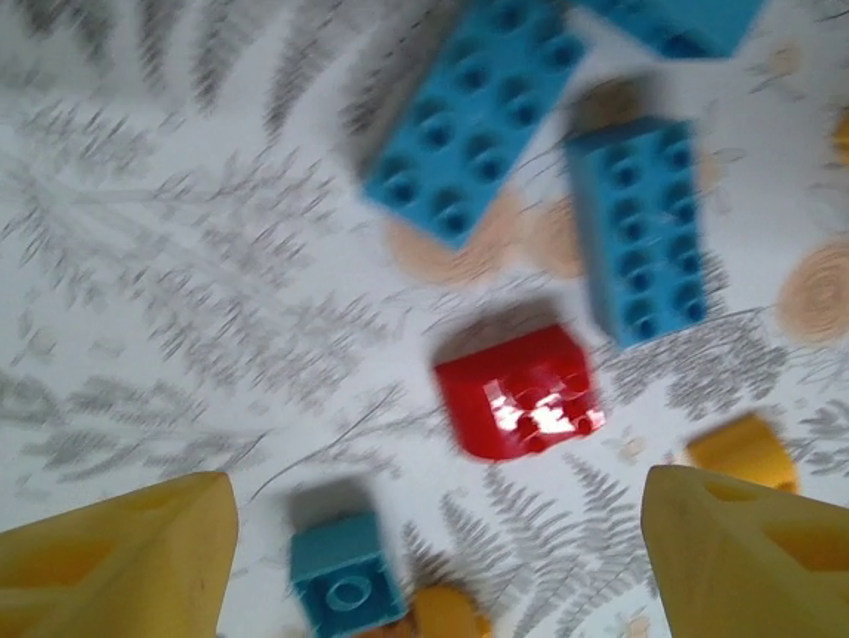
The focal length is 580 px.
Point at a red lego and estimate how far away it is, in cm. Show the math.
Location: (519, 390)
Opposite edges: (452, 422), (590, 372)
Apparent span = sqrt((590 - 452)^2 + (422 - 372)^2) = 147 px
True span ≈ 4.6 cm
Distance = focal length * true span / apparent span = 580 * 4.6 / 147 = 18.1 cm
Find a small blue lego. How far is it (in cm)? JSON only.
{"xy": [342, 575], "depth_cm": 18.8}
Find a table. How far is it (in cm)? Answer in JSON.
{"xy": [127, 268], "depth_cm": 16.0}
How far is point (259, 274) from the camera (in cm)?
16.8
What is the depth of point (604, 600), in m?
0.246
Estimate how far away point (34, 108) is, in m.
0.143
